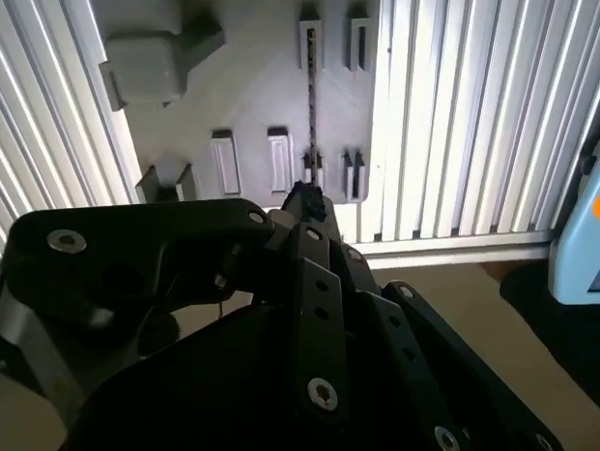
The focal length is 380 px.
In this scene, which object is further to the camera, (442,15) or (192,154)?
(192,154)

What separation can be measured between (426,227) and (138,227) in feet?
1.13

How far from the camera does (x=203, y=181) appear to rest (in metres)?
0.35

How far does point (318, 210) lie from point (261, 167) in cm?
20.3

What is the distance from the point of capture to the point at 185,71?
7.15 inches

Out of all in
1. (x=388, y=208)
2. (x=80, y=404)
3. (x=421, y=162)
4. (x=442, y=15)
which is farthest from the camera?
(x=388, y=208)

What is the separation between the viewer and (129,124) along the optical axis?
32.0cm

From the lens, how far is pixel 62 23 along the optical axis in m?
0.28

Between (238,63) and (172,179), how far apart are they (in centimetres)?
12.0

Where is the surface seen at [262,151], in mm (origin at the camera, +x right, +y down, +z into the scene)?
(-33, -64, 331)

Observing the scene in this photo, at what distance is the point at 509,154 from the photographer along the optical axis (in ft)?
1.14

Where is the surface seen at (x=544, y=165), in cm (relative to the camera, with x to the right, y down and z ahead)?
(22.8, -5.6, 35.3)

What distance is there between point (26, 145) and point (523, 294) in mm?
531

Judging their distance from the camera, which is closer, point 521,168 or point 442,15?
point 442,15

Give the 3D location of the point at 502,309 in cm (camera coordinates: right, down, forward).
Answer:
(24.2, 10.0, 45.4)

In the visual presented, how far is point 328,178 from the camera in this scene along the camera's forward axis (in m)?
0.35

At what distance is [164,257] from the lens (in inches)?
3.29

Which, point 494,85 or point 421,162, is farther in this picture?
point 421,162

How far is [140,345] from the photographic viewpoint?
0.243 ft

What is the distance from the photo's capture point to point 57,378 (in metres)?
0.06

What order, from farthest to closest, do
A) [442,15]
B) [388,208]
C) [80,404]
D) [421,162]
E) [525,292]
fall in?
[525,292], [388,208], [421,162], [442,15], [80,404]

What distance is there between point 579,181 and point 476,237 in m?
0.11

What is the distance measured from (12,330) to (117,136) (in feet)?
0.99
